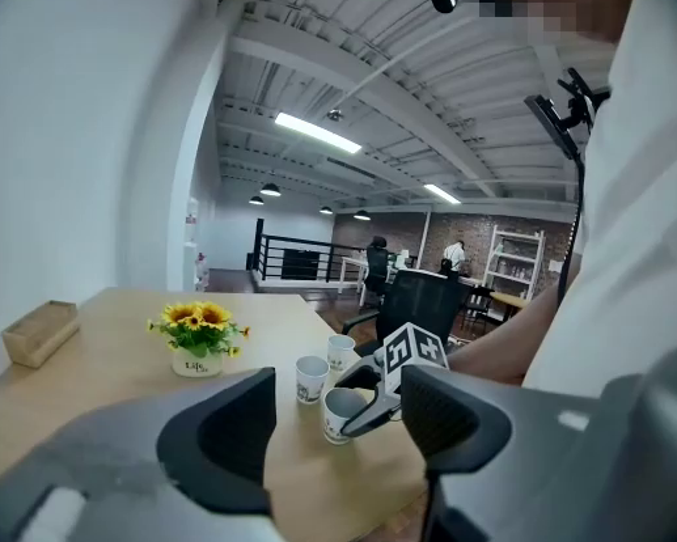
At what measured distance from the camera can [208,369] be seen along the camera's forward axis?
376 mm

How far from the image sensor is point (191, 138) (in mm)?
1022

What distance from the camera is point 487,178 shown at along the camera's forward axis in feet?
9.692

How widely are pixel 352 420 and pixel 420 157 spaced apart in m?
4.202

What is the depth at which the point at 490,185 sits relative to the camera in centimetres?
313.5

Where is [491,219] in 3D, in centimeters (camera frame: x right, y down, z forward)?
(343.7, -113.8, 374.1)

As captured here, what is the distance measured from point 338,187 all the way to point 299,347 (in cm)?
484.8

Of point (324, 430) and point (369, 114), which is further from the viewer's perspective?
point (369, 114)

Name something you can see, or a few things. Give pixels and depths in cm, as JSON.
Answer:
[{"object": "cups", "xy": [313, 377], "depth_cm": 36.2}]

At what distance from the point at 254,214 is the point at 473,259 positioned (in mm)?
5451

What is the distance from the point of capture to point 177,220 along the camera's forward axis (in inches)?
43.41

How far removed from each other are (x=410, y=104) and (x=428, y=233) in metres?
3.593

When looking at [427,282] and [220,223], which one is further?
[220,223]

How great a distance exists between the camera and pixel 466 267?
4.104 meters

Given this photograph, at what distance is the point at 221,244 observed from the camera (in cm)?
467.8

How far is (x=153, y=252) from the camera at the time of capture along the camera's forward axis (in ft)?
2.997

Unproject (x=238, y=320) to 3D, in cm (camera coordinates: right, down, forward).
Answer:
(-37.5, 18.8, 68.7)

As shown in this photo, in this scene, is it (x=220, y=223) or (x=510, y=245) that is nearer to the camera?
(x=510, y=245)
